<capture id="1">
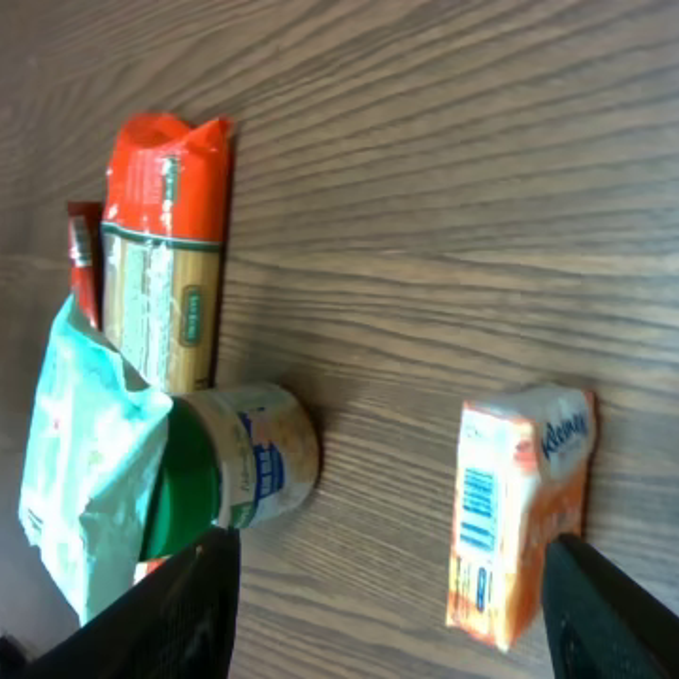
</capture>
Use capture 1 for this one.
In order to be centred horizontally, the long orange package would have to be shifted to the left.
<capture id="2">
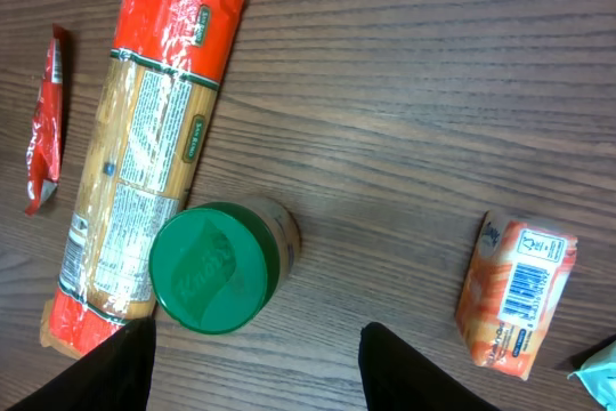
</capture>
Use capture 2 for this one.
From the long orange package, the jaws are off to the left as seen in the photo.
